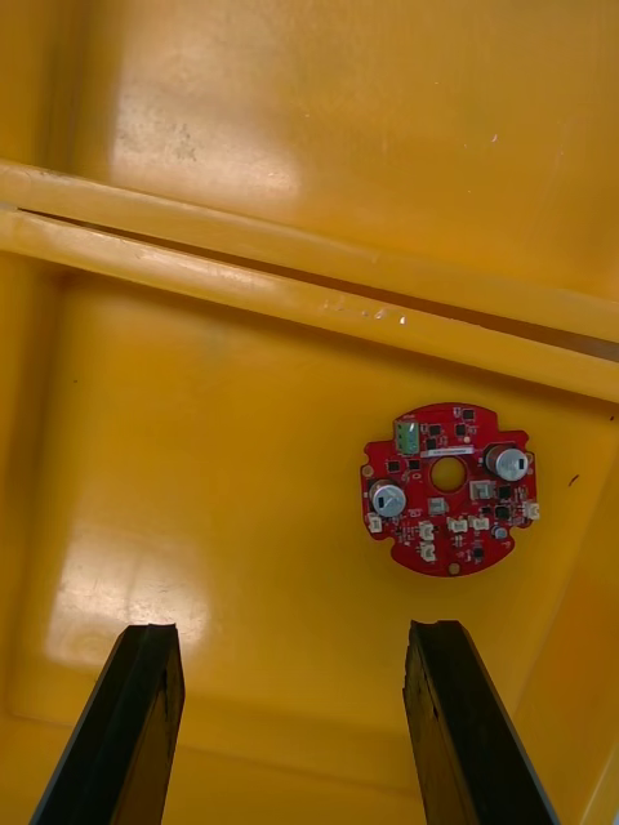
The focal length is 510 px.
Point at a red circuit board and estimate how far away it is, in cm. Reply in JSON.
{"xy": [473, 525], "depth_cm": 26.2}
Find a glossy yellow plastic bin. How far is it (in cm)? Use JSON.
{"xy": [209, 279], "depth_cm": 18.9}
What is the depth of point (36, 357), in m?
0.245
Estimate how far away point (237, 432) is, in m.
0.266
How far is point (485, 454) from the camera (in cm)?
26.1
